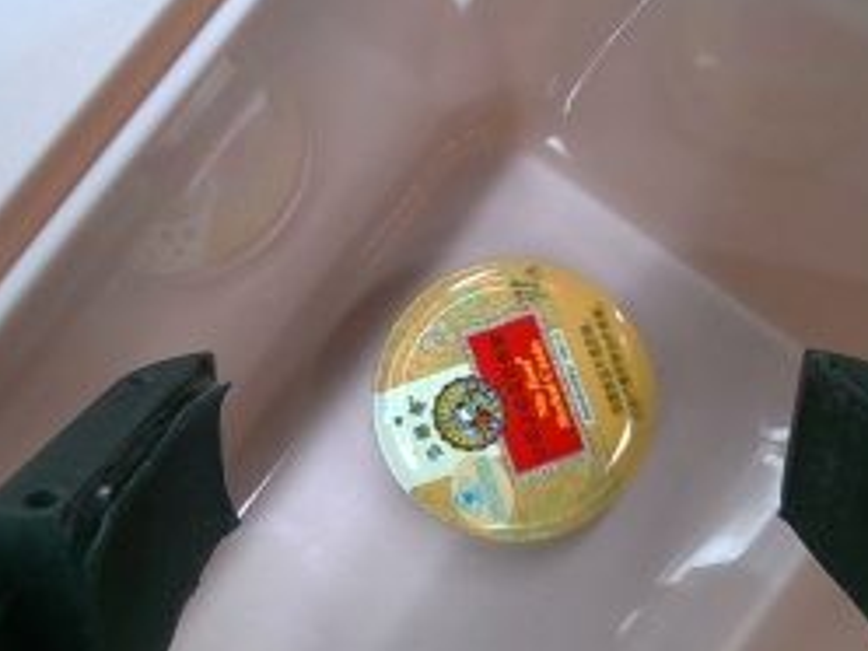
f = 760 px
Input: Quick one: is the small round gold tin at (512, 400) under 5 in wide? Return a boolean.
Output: True
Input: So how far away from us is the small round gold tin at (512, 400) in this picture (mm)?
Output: 185
